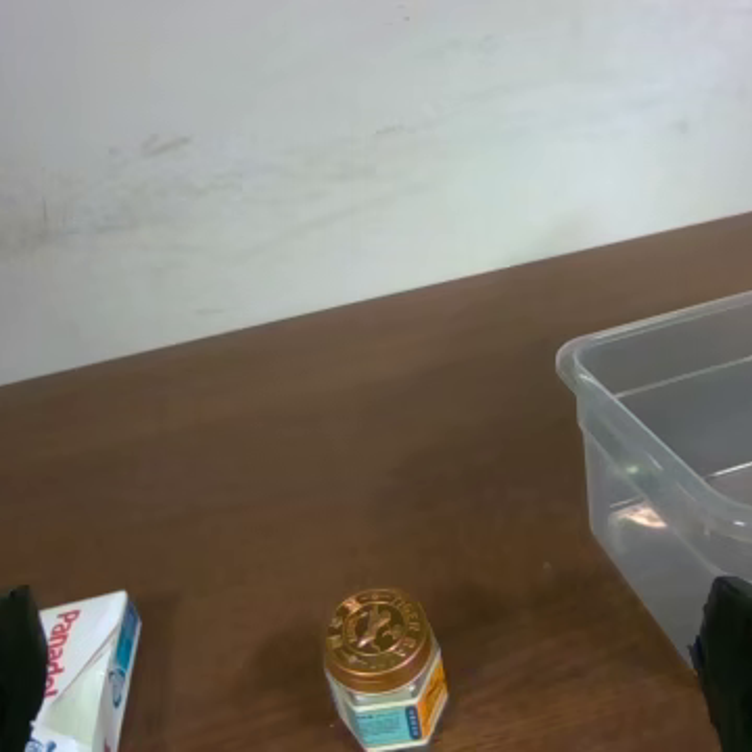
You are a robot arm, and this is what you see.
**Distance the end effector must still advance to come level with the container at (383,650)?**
Roughly 9.9 centimetres.

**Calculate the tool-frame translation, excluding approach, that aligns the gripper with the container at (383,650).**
It's 0.2 centimetres to the right and 11.7 centimetres down in the gripper's frame.

